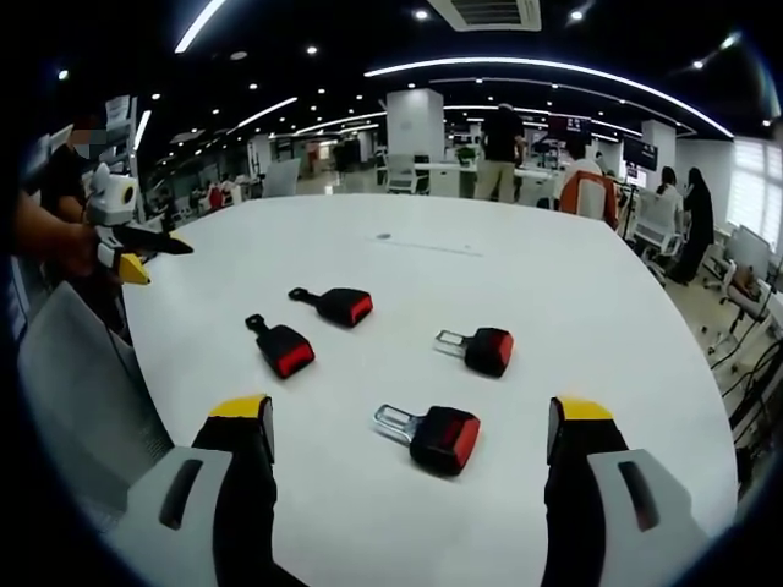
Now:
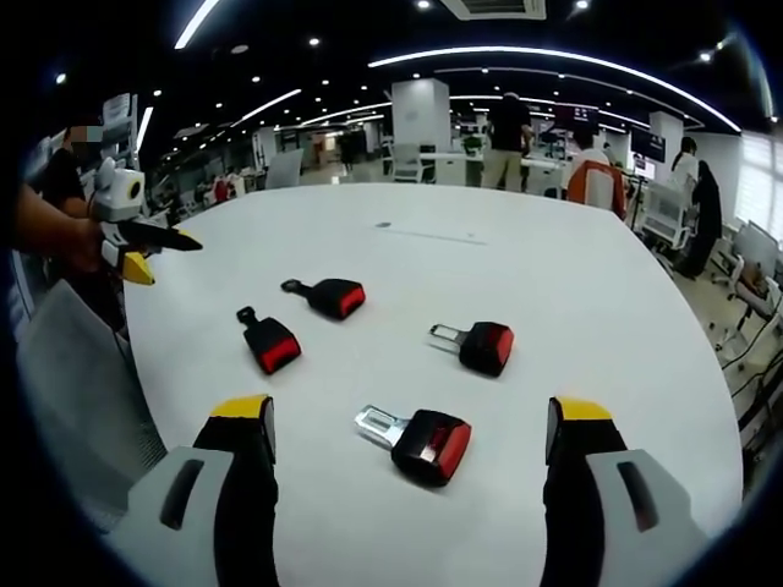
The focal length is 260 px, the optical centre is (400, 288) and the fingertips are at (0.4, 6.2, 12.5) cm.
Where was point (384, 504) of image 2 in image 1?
[403, 494]
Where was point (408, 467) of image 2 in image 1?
[424, 459]
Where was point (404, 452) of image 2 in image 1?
[421, 445]
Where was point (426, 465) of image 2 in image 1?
[442, 455]
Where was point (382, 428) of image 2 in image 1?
[398, 426]
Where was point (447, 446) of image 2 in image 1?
[460, 438]
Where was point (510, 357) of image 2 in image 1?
[511, 360]
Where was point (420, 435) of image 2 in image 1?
[435, 429]
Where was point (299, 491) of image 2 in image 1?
[316, 486]
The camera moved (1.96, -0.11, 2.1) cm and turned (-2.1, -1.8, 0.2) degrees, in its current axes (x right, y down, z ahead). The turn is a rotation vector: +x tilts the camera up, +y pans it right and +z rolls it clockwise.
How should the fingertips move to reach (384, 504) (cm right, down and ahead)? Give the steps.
Match in image 1: (403, 494)
Lens distortion: too large to triangulate
Depth by eye ≈ 13.9 cm
Right of the camera ≈ -1.1 cm
Down from the camera ≈ 15.7 cm
From the fingertips = (right, down, depth) − fingertips = (-1.1, 15.7, 13.9) − (0.4, 6.2, 12.5) = (-1.5, 9.5, 1.4) cm
Would closing now pinch that exact spot? no
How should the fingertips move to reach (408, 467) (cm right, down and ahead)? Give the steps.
Match in image 1: (424, 459)
Lens distortion: too large to triangulate
Depth by eye ≈ 15.3 cm
Right of the camera ≈ 0.6 cm
Down from the camera ≈ 12.8 cm
From the fingertips = (right, down, depth) − fingertips = (0.6, 12.8, 15.3) − (0.4, 6.2, 12.5) = (0.2, 6.6, 2.8) cm
Would closing now pinch that exact spot? no
